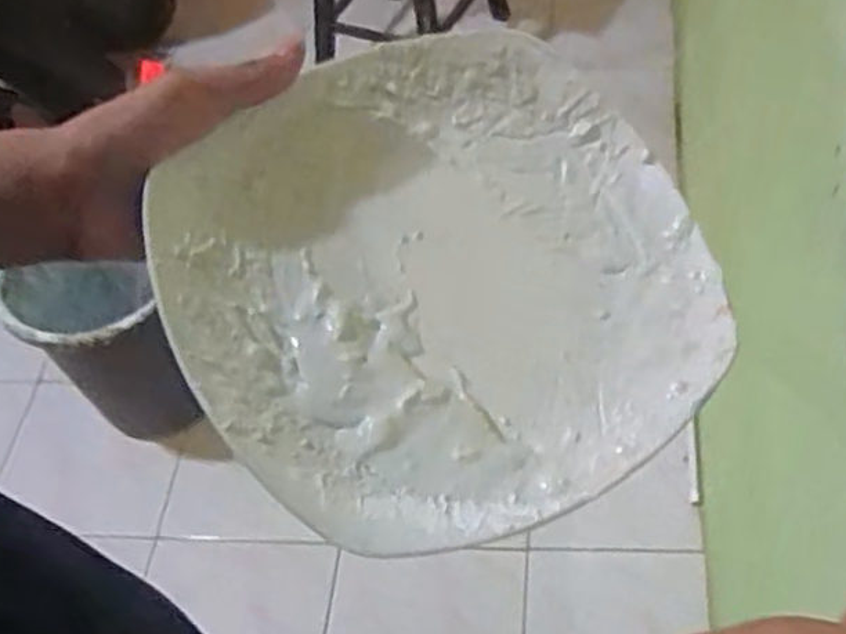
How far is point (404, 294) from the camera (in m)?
0.395
